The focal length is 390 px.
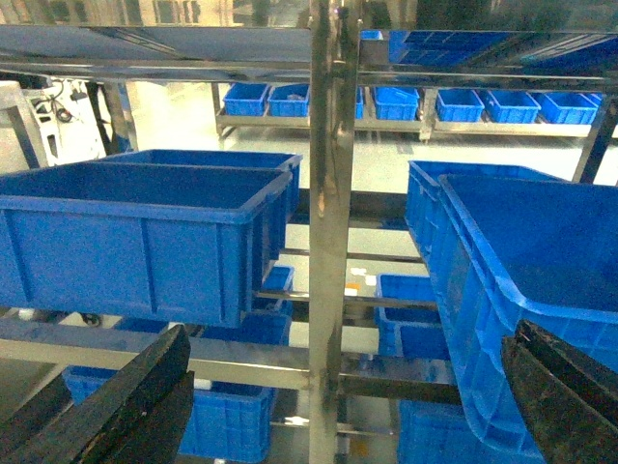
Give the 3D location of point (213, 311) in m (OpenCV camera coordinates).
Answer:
(-0.144, 0.095, 0.536)

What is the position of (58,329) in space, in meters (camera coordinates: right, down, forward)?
(-0.367, 0.122, 0.548)

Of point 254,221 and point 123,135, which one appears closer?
point 254,221

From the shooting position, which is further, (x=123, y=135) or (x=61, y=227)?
(x=123, y=135)

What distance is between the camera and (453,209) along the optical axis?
21.97 inches

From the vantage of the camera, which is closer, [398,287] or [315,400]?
[315,400]

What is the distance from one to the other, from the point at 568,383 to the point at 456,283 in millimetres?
455

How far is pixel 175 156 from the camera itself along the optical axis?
43.21 inches

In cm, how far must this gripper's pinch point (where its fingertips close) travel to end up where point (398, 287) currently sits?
121.1

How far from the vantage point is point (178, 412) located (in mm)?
96

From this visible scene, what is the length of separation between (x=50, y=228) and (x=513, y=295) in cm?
55.7

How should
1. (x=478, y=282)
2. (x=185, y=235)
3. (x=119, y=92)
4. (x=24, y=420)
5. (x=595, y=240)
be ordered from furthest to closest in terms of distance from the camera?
(x=119, y=92) → (x=24, y=420) → (x=595, y=240) → (x=185, y=235) → (x=478, y=282)

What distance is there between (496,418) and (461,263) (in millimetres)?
186

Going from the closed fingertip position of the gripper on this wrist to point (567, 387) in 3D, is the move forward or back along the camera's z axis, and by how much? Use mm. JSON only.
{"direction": "back", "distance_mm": 23}

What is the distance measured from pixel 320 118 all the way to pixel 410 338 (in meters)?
0.812

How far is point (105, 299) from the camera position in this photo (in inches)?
21.69

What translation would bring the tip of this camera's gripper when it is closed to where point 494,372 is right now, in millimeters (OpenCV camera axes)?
(156, 100, 267)

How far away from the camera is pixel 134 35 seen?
390mm

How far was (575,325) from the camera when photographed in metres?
0.308

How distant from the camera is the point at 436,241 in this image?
653mm

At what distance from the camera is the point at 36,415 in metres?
0.875

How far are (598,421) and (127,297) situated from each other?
0.571m

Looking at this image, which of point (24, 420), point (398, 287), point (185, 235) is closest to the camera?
point (185, 235)

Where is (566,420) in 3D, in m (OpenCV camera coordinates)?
(0.049, 0.035, 0.077)

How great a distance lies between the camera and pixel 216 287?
0.517 meters

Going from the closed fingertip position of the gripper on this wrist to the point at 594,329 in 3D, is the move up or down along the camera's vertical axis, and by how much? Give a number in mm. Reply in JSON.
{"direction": "down", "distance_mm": 45}

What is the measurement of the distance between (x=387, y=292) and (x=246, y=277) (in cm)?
80.3
